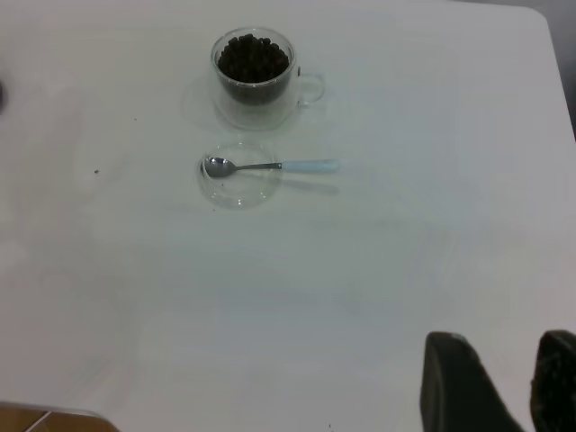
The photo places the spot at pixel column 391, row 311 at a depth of 0.497 m.
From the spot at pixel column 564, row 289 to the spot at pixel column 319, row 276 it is 0.226 m.
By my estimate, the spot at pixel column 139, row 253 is 0.523 m from the camera.
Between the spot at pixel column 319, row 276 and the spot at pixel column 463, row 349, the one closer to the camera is the spot at pixel column 463, row 349.
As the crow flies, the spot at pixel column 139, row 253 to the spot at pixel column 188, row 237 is 0.048 m.
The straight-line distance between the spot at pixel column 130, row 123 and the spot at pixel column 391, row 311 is 0.343 m.
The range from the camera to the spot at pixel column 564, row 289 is 0.509 m.
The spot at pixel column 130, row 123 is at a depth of 0.604 m.
